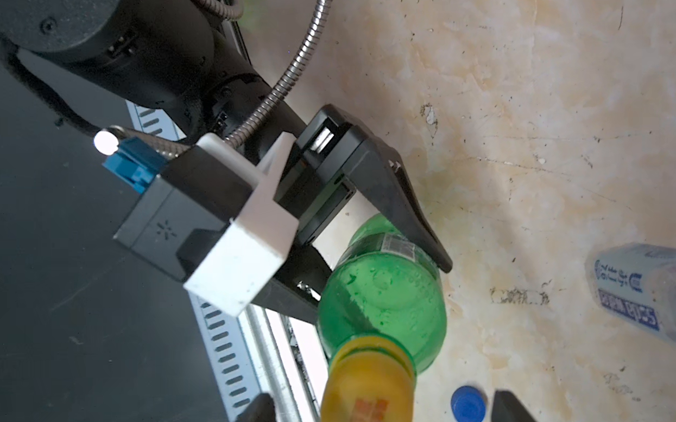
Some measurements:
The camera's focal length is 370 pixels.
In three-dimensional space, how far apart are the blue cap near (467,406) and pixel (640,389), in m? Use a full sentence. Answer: As the crow flies, the blue cap near (467,406) to pixel (640,389) is 0.169 m.
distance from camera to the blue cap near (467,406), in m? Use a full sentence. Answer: The blue cap near (467,406) sits 0.334 m from the camera.
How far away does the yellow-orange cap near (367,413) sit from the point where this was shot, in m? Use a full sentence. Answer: The z-distance from the camera to the yellow-orange cap near (367,413) is 0.114 m.
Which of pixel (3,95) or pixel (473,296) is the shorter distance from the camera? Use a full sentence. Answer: Of pixel (3,95) and pixel (473,296), the shallower in depth is pixel (473,296).
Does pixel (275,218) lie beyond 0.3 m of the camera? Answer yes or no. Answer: no
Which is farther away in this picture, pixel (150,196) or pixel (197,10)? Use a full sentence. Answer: Comparing how far pixel (150,196) and pixel (197,10) are from the camera, the farther is pixel (197,10).
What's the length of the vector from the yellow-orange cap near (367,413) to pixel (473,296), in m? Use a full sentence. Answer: Taking depth into account, the yellow-orange cap near (367,413) and pixel (473,296) are 0.266 m apart.
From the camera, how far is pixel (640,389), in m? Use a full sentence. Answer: Seen from the camera, pixel (640,389) lies at a depth of 0.317 m.
